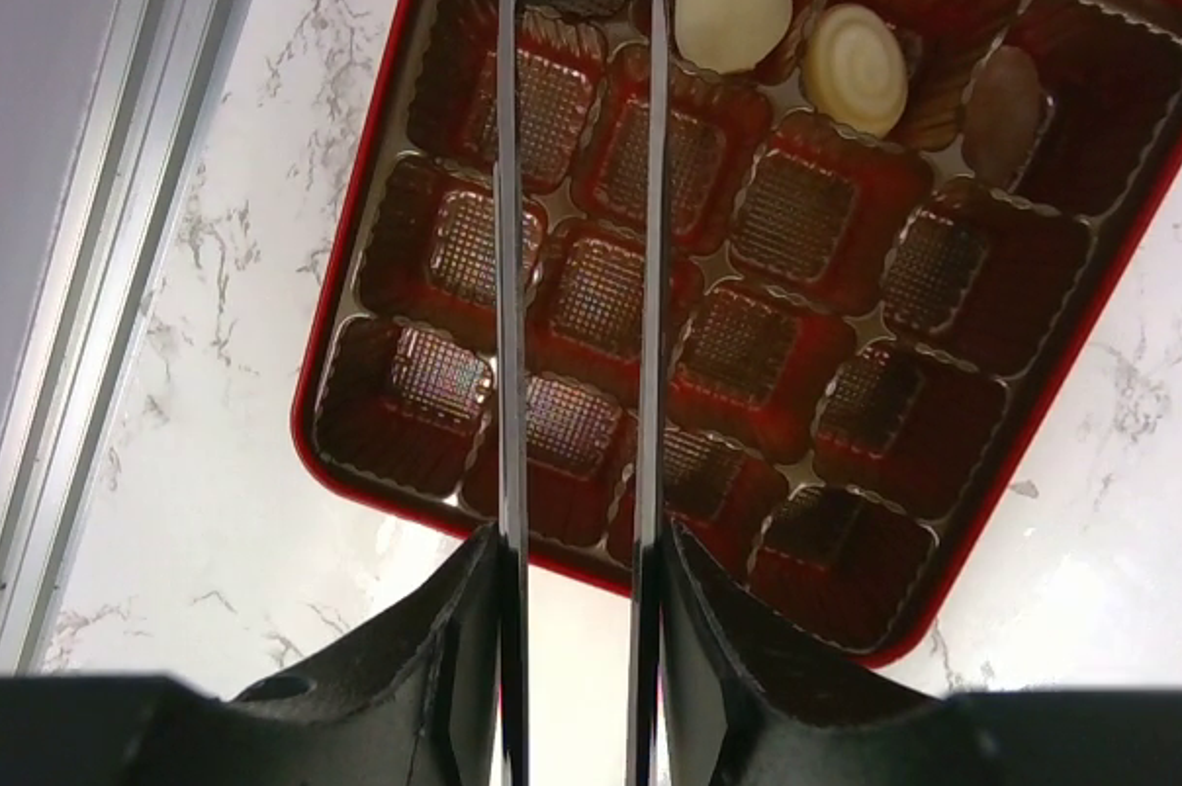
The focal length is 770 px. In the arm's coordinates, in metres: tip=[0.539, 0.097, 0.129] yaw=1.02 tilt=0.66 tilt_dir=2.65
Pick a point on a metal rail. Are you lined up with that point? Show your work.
Metal rail: pixel (71, 323)
Going straight down, the gripper lands at: (598, 436)
Gap right in the image ≈ -0.180 m
Gap up in the image ≈ 0.035 m
Image right, in the arm's axes = (cos(yaw), sin(yaw)) = (cos(1.02), sin(1.02)) = (0.523, 0.852)
Image up, in the arm's axes = (-sin(yaw), cos(yaw)) = (-0.852, 0.523)
Move = gap right · image right + gap up · image up = -0.180 · (0.523, 0.852) + 0.035 · (-0.852, 0.523) = (-0.124, -0.135) m
New position = tip + move = (0.539, 0.097) + (-0.124, -0.135) = (0.415, -0.038) m
Distance to move = √((-0.124)² + (-0.135)²) = 0.183 m
Lined up (within 0.02 m)? 0.183 ≥ 0.02, so no
